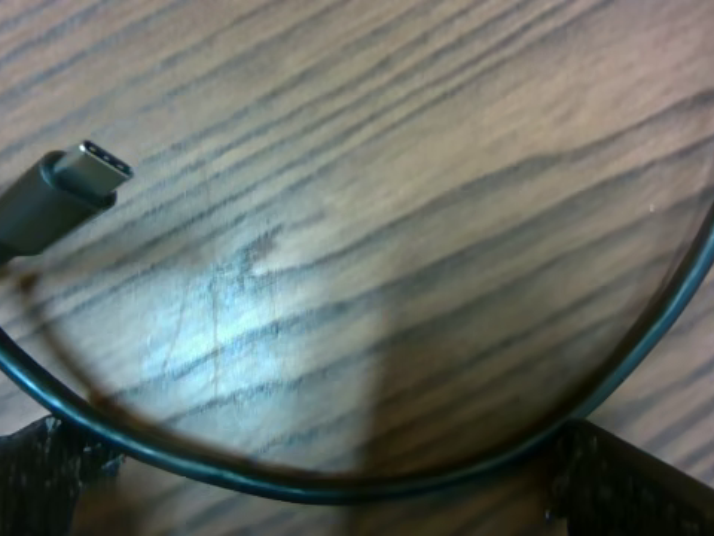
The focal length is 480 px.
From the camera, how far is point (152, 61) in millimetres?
110

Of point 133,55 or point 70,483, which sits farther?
point 133,55

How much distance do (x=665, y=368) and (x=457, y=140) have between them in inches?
2.60

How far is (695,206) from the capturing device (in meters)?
0.112

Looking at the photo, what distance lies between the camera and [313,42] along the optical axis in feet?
0.372

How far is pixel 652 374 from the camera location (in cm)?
10.6

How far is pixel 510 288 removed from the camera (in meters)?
0.107

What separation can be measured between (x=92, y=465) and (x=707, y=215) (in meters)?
0.143

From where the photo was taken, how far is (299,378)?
0.101 metres

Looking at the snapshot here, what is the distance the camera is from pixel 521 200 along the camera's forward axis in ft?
0.362

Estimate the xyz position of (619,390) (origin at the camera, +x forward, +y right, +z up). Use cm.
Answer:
(10.5, 5.5, -2.6)

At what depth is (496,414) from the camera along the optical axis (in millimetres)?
103

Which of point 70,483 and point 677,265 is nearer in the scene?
point 70,483

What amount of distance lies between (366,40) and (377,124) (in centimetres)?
2.1

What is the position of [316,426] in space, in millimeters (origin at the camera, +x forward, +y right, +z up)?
(100, -9, -33)

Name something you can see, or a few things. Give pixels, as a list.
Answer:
- black strand [301, 489]
- grey USB-C plug [60, 186]

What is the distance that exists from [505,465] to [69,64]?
0.435ft
